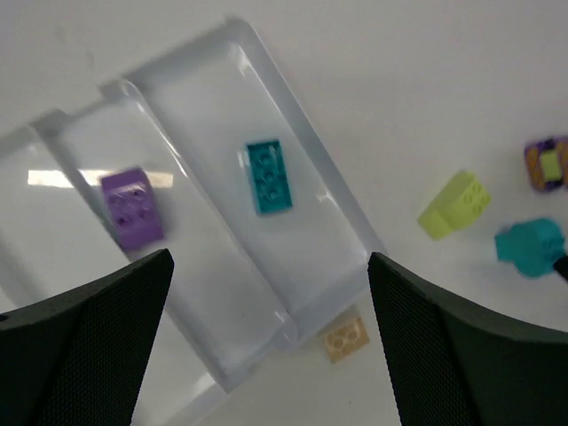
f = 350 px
If the gripper moves left in the camera's view, relative to the purple lego near (133, 207) is it heading toward it or away from it?
toward it
Putting the teal lego near (269, 177) and the lime lego near (454, 204) in a lunchbox without changing their sideways order in the image, on which side does the teal lego near (269, 177) end up: right or left?
left
If pixels are streamed from the bottom row upward, does the beige lego near (347, 337) arrive before the lime lego near (454, 204)?
yes
Taking min over x of the image's centre point and the purple lego near (133, 207), which would be picked, the object or the centre?
the object
If an object sitting exactly at the photo's centre swapped places with the lime lego near (454, 204), which way would the lime lego near (454, 204) move, right or left?
left
With a dark bar growing down from the image's top, would the beige lego near (347, 337) stay uncovered longer than the lime lego near (454, 204)?
yes
